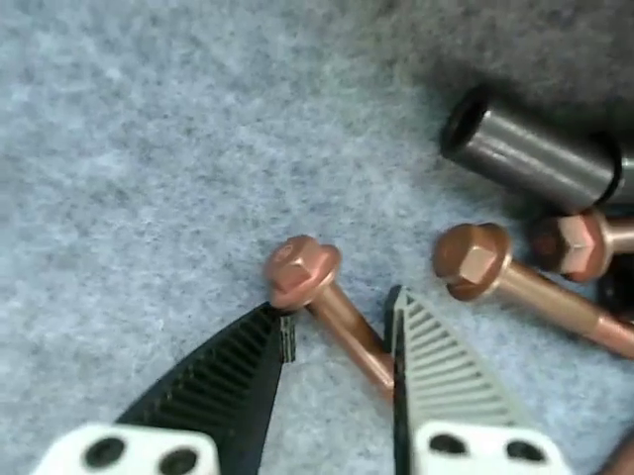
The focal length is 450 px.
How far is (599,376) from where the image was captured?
12.5 centimetres

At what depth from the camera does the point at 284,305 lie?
10.3 centimetres

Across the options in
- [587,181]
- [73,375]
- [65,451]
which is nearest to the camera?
[65,451]

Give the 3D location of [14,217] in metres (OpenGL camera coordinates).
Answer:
(-0.068, 0.004, -0.101)

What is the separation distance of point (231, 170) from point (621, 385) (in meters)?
0.123

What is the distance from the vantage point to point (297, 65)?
0.311 feet

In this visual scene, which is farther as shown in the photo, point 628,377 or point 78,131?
point 628,377

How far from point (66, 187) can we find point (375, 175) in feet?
0.228

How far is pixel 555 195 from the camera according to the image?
0.311 feet

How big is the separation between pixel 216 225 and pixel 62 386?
6.1cm

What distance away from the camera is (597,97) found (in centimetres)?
10.1

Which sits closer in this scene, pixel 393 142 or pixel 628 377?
pixel 393 142

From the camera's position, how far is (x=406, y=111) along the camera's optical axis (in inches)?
3.93

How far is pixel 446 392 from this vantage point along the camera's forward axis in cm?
8.5

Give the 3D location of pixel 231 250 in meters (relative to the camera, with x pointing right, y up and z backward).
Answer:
(-0.020, -0.003, -0.108)

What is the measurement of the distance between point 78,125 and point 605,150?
0.111 m

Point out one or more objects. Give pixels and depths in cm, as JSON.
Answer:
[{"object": "loose sleeve", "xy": [535, 152], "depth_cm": 9.1}, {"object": "copper-coloured bolt", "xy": [309, 282], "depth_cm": 9.9}]

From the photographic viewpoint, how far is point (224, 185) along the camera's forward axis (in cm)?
10.2
